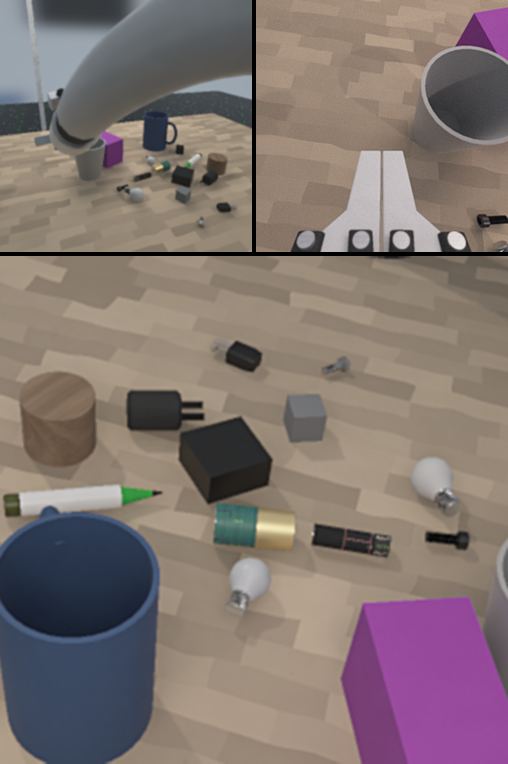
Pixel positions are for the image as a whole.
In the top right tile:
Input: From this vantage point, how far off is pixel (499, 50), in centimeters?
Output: around 17.9 centimeters
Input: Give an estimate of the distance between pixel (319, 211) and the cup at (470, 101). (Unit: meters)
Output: around 0.190 meters
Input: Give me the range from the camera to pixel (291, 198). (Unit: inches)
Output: around 7.5 inches
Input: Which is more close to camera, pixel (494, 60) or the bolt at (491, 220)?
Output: pixel (494, 60)
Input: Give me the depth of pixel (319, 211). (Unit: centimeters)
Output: around 18.9 centimeters
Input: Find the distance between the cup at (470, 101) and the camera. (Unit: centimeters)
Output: around 19.7 centimeters
